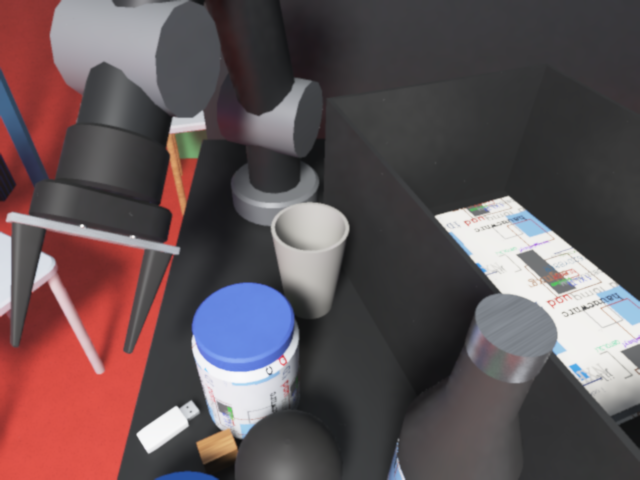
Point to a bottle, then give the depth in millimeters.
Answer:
(478, 398), 194 millimeters

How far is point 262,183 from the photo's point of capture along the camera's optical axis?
557 millimetres

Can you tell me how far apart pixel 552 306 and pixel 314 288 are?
207 mm

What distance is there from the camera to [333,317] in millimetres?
473

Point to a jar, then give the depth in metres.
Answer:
(247, 355), 0.312 metres

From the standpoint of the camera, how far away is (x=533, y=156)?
1.868ft

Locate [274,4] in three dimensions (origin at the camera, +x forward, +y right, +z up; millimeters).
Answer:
(405, -38, 199)

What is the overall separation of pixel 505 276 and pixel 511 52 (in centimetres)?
46.5

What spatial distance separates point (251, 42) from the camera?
416mm

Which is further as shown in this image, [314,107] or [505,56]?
[505,56]

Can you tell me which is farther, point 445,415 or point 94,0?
point 94,0

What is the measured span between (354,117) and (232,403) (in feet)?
0.945

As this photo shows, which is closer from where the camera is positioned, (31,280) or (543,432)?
(543,432)

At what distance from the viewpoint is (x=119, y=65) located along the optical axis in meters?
0.328

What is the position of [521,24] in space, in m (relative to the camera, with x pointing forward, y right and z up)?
(0.720, 0.303, 0.324)

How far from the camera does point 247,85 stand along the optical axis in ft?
1.503

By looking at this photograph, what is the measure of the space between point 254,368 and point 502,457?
0.533 ft

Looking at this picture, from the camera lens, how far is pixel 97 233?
0.335 metres

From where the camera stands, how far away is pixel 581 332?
390 mm
